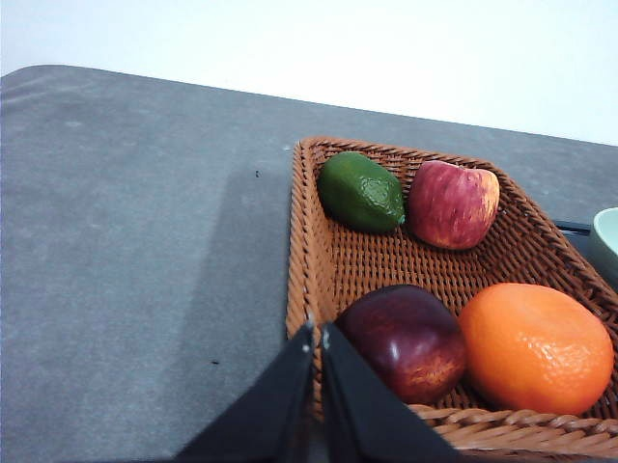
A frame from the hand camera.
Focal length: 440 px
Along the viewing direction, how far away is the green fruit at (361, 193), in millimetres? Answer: The green fruit at (361, 193) sits about 349mm away.
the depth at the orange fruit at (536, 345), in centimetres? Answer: Looks like 21.0cm.
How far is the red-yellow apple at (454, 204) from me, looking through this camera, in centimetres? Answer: The depth is 33.4cm.
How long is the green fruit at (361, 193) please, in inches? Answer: It measures roughly 3.2in.
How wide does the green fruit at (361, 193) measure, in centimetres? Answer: Maybe 5.7cm.
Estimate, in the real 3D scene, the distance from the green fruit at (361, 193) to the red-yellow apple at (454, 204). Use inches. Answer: ~2.8in
